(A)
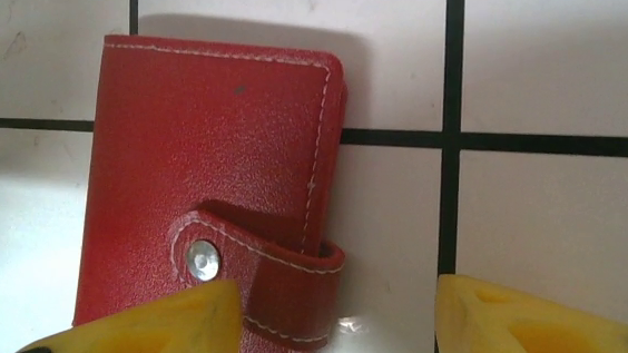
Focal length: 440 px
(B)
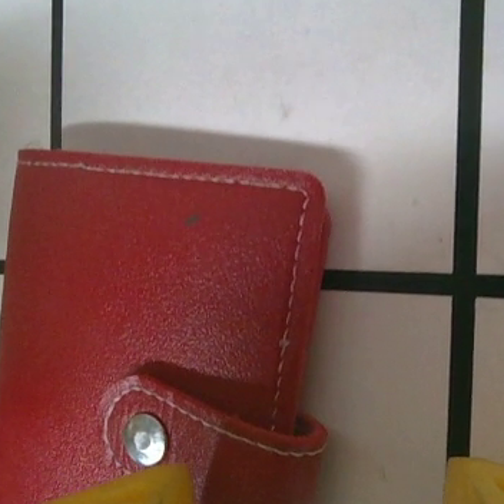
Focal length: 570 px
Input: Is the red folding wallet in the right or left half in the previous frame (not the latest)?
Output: Left
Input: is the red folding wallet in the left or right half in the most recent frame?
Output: Left
